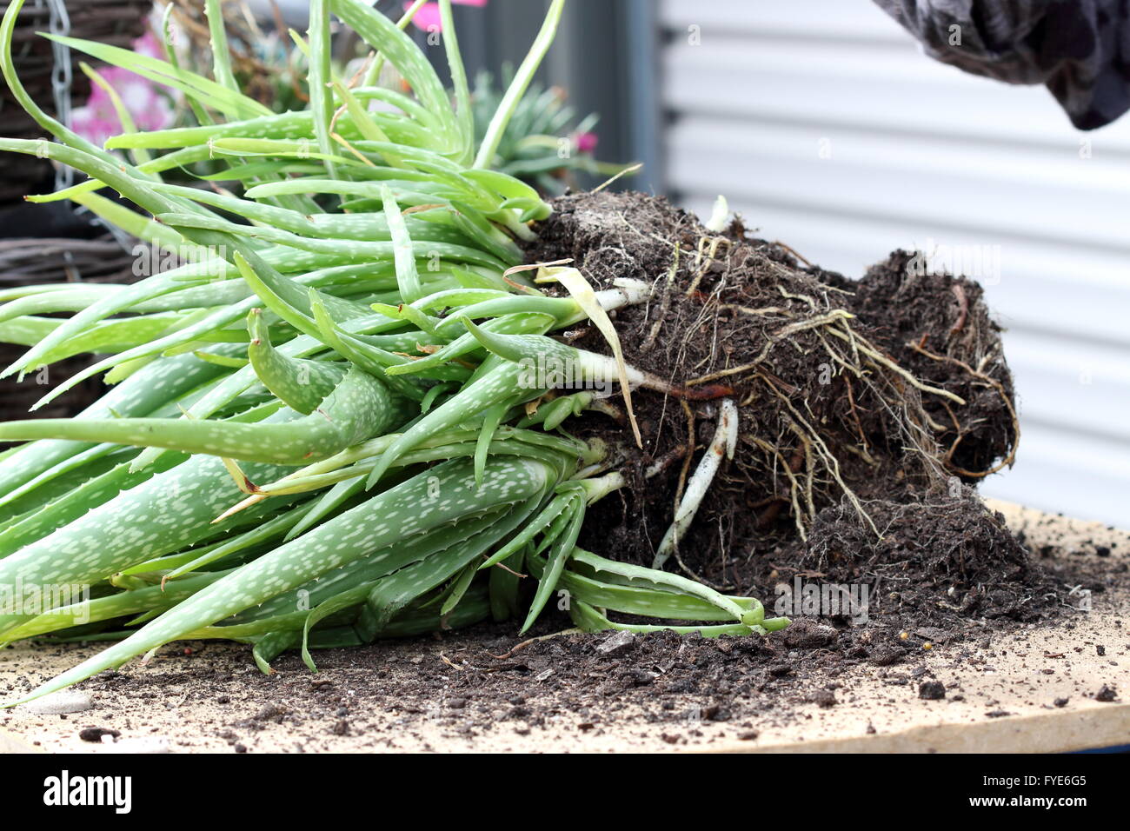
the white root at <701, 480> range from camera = 31 in
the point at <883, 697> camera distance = 26 in
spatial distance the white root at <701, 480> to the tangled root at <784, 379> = 2 in
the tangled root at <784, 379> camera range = 31 in
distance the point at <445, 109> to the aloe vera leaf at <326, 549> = 9 in
